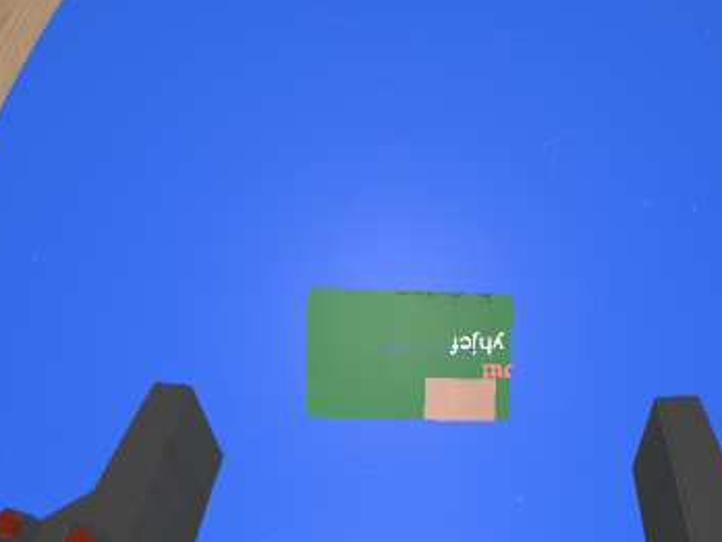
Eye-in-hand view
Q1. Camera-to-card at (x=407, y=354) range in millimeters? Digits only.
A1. 248

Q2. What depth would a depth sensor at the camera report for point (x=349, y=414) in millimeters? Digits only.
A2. 248

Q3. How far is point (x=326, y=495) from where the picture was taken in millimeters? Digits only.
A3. 247

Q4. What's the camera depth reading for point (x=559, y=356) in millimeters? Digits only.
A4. 245

